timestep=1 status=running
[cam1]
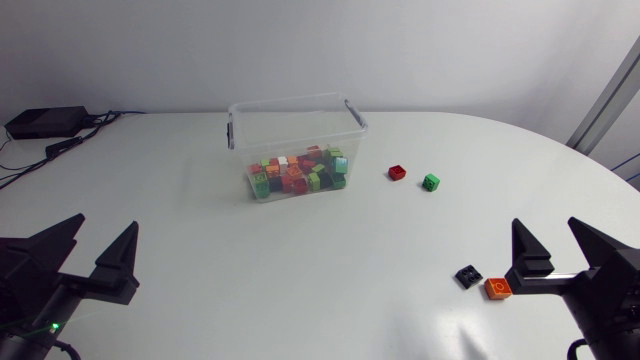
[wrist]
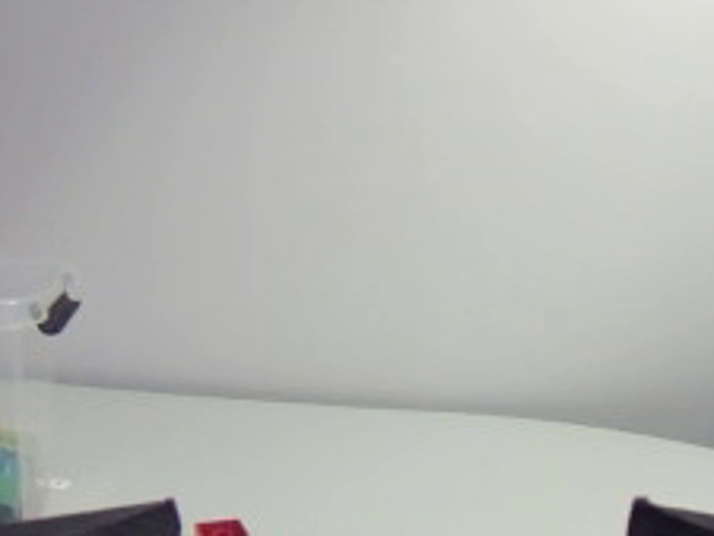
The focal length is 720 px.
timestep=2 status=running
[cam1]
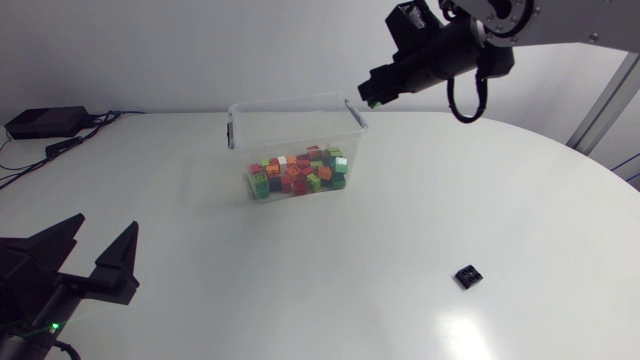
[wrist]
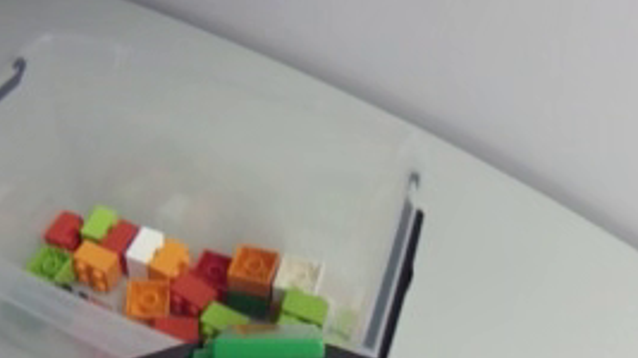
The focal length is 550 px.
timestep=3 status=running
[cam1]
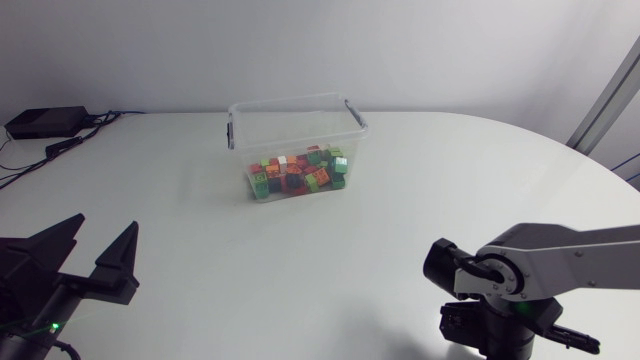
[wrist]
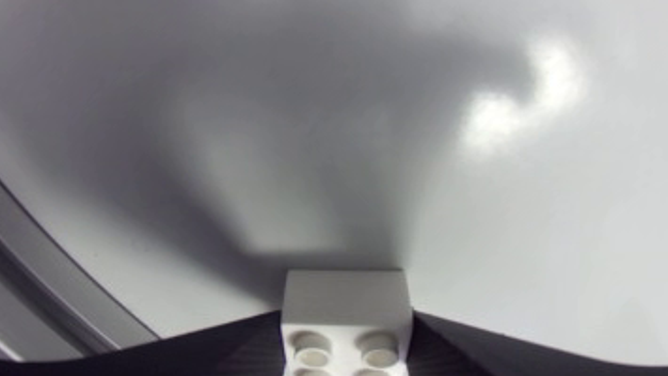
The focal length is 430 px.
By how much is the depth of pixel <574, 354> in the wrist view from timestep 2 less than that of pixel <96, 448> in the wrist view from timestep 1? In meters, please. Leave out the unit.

0.185

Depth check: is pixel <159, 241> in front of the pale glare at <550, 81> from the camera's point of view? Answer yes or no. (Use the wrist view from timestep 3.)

No.

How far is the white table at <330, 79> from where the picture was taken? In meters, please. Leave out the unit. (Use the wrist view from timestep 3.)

0.084

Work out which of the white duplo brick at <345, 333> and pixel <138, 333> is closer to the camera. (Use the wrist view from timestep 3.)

white duplo brick at <345, 333>

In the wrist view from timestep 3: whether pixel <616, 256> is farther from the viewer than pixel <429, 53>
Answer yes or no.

Yes.

